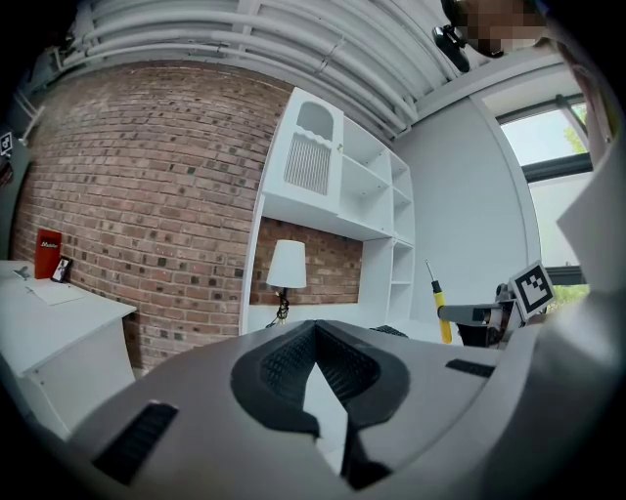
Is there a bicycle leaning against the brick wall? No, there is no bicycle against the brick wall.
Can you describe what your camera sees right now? I see a room with a brick wall, a white cabinet with shelves, and a lamp standing in front of the wall. On the left is a white desk with a few items on it, and on the right are a window and a second gripper near a yellow and black tool. My own dark-padded gripper fingers are at the bottom of the view.
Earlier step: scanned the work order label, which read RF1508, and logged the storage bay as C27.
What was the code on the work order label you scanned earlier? It was RF1508.
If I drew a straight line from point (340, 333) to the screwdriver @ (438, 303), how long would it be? 25 centimeters.
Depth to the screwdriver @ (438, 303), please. 21 centimeters.
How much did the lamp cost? I can't tell the lamp's price from this photo.
